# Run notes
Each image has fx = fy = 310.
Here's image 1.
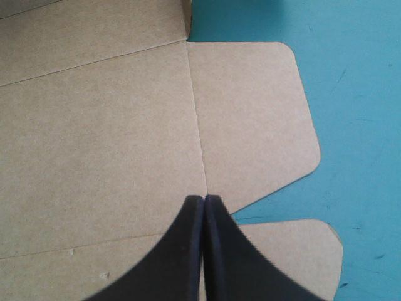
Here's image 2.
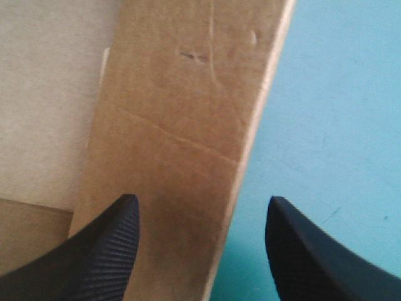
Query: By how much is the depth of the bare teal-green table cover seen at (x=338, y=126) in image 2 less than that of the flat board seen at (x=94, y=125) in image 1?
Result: 91 mm.
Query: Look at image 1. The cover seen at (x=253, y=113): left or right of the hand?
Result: Right.
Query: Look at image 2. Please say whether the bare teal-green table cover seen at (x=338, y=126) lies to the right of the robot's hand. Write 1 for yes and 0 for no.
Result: 1
